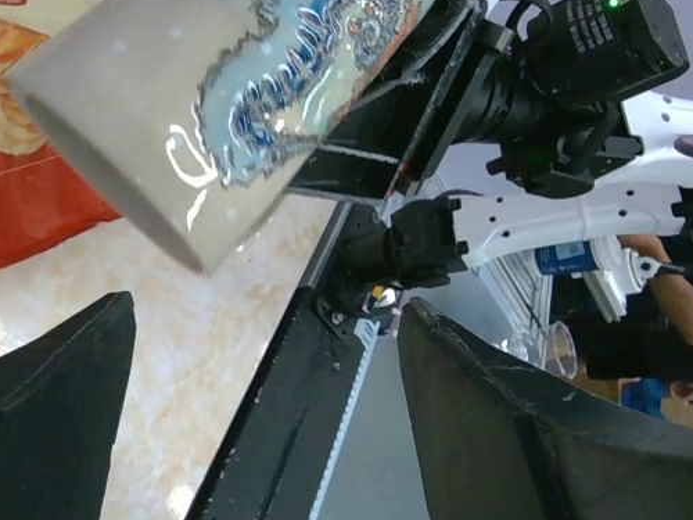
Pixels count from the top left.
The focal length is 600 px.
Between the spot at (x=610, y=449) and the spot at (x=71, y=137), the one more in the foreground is the spot at (x=610, y=449).
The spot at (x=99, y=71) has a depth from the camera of 0.147 m.
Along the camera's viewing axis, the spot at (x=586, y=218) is 0.582 m out.
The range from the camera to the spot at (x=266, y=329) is 0.592 m.
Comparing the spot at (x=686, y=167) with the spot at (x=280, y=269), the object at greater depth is the spot at (x=280, y=269).
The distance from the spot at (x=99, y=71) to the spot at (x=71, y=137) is 0.020 m.
